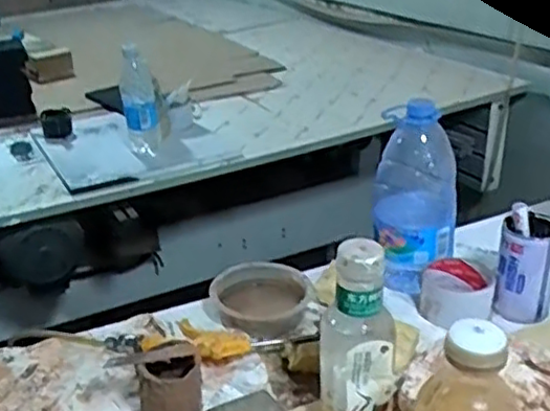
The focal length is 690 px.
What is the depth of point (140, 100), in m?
1.23
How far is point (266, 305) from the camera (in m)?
0.85
